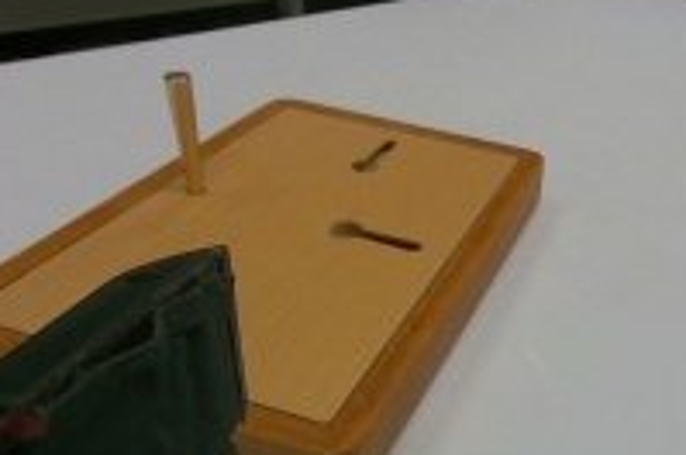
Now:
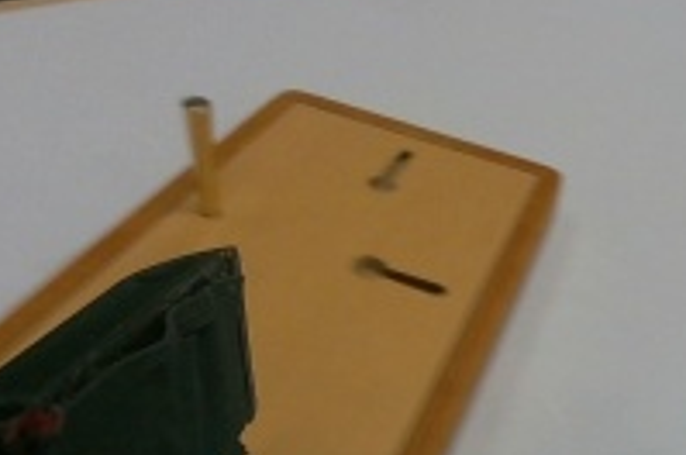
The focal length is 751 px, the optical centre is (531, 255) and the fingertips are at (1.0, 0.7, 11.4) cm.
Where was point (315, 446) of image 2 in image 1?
[281, 373]
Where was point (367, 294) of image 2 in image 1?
[344, 252]
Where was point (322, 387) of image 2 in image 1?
[292, 325]
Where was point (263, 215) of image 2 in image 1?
[247, 191]
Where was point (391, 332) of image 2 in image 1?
[366, 281]
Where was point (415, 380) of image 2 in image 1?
[386, 319]
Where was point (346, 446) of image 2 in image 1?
[312, 372]
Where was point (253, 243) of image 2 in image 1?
[235, 213]
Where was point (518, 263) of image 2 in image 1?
[497, 226]
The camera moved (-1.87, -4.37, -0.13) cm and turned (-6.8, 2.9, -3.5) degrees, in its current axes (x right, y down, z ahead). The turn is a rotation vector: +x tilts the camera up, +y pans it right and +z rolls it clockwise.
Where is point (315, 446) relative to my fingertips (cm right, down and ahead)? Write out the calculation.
Same point in image 1: (281, 373)
Lens distortion: small
Without the rotation = (281, 373) rotated by (6.8, -2.9, 3.5) degrees = (237, 268)
Shift in y = 268 - 446 = -178 px
Pixels from centre = 268 - 255 = 13 px
Depth = (focal length · move down - pixels from centre · move ahead) / shift = (751 · (-4.37) - 13 · (-0.13)) / (-178) = (-3281.87 - (-1.69)) / (-178) = -3280.18 / (-178) = 18.4 cm
Right of the camera = (x - centre x) · depth / focal length = (315 - 531) · 18.4 / 751 = -5.3 cm
Down from the camera = (y - centre y) · depth / focal length = (446 - 255) · 18.4 / 751 = 4.7 cm
Offset = (right, down, depth) - fingertips = (-5.3, 4.7, 18.4) - (1.0, 0.7, 11.4) = (-6.3, 4.0, 7.0) cm
Between the fingers? no
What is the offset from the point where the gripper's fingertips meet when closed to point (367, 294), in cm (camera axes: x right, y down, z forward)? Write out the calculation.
Same point in image 1: (344, 252)
Lens distortion: small
Without the rotation = (344, 252) rotated by (6.8, -2.9, 3.5) degrees = (305, 149)
Shift in y = 149 - 294 = -145 px
Pixels from centre = 149 - 255 = -106 px
Depth = (focal length · move down - pixels from centre · move ahead) / shift = (751 · (-4.37) - (-106) · (-0.13)) / (-145) = (-3281.87 - 13.78) / (-145) = -3295.65 / (-145) = 22.7 cm
Right of the camera = (x - centre x) · depth / focal length = (367 - 531) · 22.7 / 751 = -5.0 cm
Down from the camera = (y - centre y) · depth / focal length = (294 - 255) · 22.7 / 751 = 1.2 cm
Offset = (right, down, depth) - fingertips = (-5.0, 1.2, 22.7) - (1.0, 0.7, 11.4) = (-6.0, 0.5, 11.3) cm
Between the fingers? no
